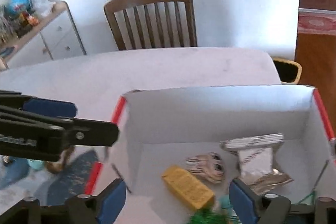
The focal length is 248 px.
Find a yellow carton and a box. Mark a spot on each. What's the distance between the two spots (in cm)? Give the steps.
Yellow carton: pixel (189, 190), depth ≈ 31.7 cm
Box: pixel (213, 115), depth ≈ 36.4 cm
Difference in the image plane ≈ 10.7 cm
Depth difference = 36.4 - 31.7 = 4.7 cm
Distance = sqrt(difference in the image plane^2 + depth difference^2) = sqrt(10.7^2 + 4.7^2) = 11.7 cm
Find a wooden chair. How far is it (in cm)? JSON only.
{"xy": [150, 16], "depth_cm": 118.2}
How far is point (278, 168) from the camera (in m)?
0.324
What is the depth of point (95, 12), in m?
1.283
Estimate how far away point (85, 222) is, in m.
0.073
